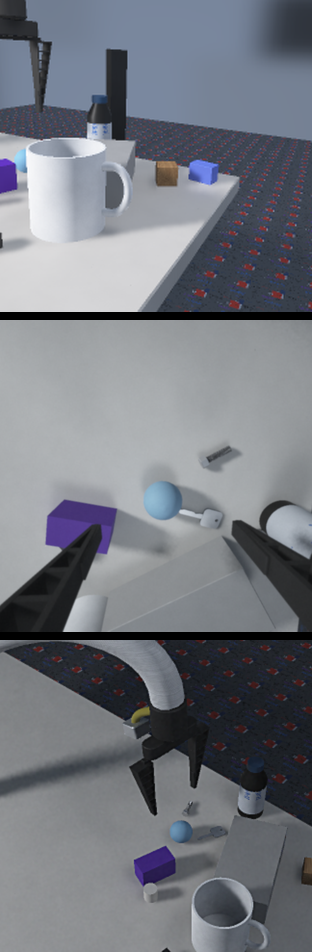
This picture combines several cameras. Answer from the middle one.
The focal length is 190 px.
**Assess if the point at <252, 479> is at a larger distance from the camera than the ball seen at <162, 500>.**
Yes

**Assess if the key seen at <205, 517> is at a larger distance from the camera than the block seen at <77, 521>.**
Yes

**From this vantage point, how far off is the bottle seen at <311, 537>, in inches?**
Roughly 7.1 in from the viewpoint.

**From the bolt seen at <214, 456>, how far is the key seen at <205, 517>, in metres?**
My estimate is 0.077 m.

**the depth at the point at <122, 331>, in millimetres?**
Depth: 183 mm.

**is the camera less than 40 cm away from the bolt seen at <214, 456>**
Yes

